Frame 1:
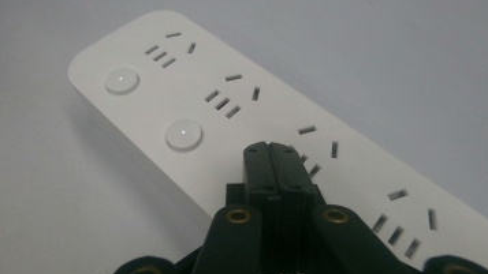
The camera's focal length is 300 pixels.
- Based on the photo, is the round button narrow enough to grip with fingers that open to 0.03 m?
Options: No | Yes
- Yes
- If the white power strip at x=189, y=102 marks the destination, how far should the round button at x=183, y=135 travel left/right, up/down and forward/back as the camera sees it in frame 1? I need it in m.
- 0.001 m right, 0.015 m up and 0.010 m forward
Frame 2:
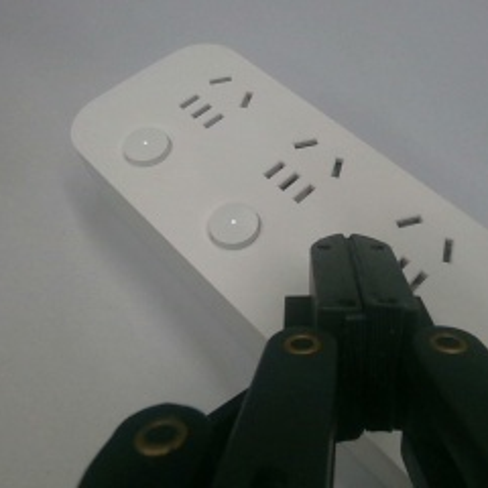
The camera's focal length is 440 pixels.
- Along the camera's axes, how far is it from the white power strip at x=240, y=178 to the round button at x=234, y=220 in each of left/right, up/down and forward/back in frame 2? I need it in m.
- 0.001 m left, 0.014 m down and 0.009 m back
